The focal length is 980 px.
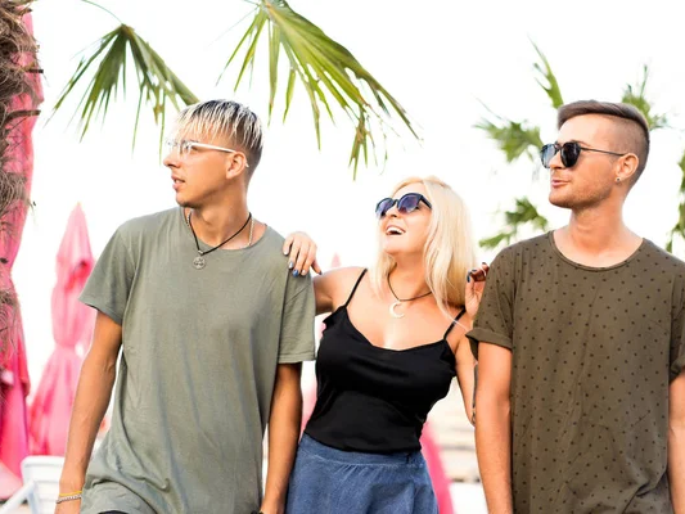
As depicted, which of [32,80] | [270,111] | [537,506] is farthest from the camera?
[270,111]

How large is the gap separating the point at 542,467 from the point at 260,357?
1071 mm

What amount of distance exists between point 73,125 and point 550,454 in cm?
326

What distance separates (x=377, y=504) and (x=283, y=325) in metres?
0.73

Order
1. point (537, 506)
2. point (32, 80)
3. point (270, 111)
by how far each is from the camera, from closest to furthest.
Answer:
point (537, 506), point (32, 80), point (270, 111)

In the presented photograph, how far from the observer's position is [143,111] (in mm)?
5416

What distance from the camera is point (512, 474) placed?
3197mm

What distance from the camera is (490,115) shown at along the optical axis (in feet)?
31.7

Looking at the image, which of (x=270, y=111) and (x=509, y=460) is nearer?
(x=509, y=460)

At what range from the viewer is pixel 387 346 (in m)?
3.68

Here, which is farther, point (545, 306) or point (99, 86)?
point (99, 86)

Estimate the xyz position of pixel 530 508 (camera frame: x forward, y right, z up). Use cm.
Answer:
(311, 60, -80)

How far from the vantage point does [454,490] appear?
8471 mm

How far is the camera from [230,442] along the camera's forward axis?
3413 millimetres

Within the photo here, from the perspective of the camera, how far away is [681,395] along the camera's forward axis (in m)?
3.15

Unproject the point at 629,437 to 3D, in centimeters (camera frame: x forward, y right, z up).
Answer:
(304, 90, -56)

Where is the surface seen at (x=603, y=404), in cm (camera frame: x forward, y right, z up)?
(308, 82, -47)

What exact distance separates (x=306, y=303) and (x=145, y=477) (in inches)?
33.4

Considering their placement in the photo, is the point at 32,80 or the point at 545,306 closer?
the point at 545,306

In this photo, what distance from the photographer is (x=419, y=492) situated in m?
3.63

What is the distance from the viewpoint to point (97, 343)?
3510mm

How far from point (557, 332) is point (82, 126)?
10.1ft

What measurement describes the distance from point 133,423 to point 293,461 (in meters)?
0.64
